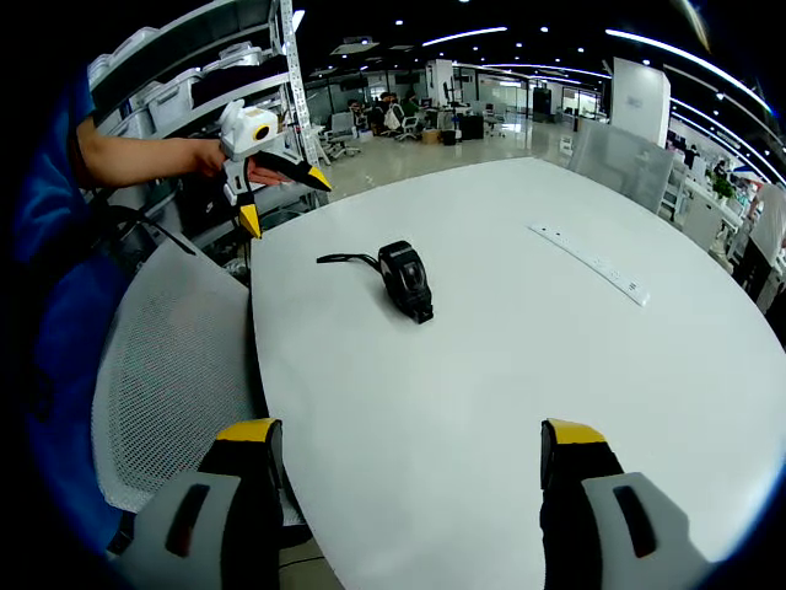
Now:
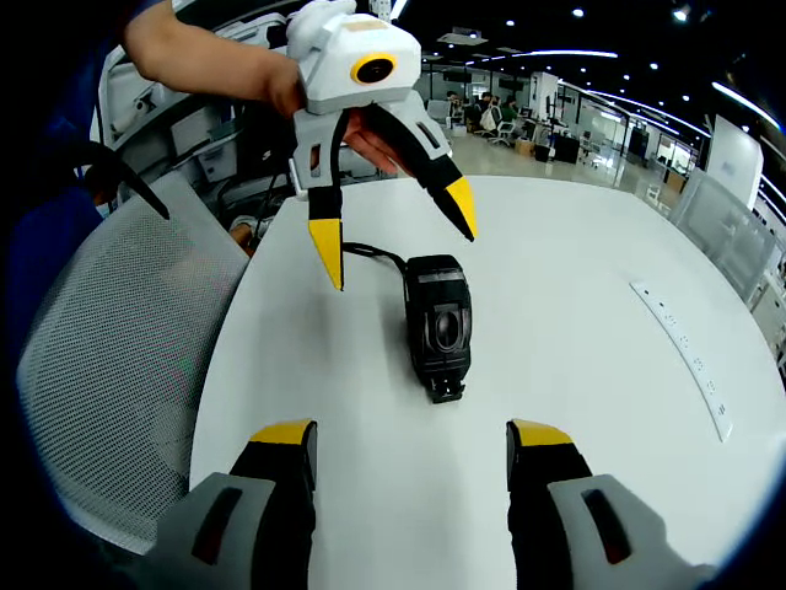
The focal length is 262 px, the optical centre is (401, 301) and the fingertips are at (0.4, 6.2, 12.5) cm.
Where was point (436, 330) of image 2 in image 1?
[408, 276]
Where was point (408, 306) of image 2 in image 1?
[385, 278]
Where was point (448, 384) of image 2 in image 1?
[423, 309]
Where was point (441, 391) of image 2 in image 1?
[421, 315]
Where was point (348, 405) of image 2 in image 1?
[368, 340]
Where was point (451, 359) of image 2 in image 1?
[419, 293]
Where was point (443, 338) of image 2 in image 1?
[413, 280]
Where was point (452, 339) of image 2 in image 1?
[417, 280]
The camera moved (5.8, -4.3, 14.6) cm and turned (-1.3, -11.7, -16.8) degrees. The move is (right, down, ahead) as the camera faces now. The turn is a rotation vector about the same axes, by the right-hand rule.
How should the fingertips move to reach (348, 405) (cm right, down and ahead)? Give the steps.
In image 1: (368, 340)
Lens distortion: too large to triangulate
Estimated depth ≈ 19.6 cm
Right of the camera ≈ -4.3 cm
Down from the camera ≈ 8.4 cm
From the fingertips = (right, down, depth) - fingertips = (-4.3, 8.4, 19.6) - (0.4, 6.2, 12.5) = (-4.7, 2.2, 7.1) cm
Between the fingers? no
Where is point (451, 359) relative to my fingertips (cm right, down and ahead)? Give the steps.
In image 1: (419, 293)
Lens distortion: small
With the camera's turn undone = (419, 293) rotated by (1.3, 11.7, 16.8) degrees = (476, 300)
Parallax in y = 300 - 359 = -59 px
Pixels from centre = 300 - 301 = -1 px
Depth = (focal length × move down - pixels from centre × move ahead) / parallax = (262 × (-4.3) - (-1) × 14.6) / (-59) = (-1126.6 - (-14.6)) / (-59) = -1112 / (-59) = 18.8 cm
Right of the camera ≈ 3.7 cm
Down from the camera ≈ 4.4 cm
From the fingertips = (right, down, depth) - fingertips = (3.7, 4.4, 18.8) - (0.4, 6.2, 12.5) = (3.3, -1.8, 6.3) cm
Between the fingers? no
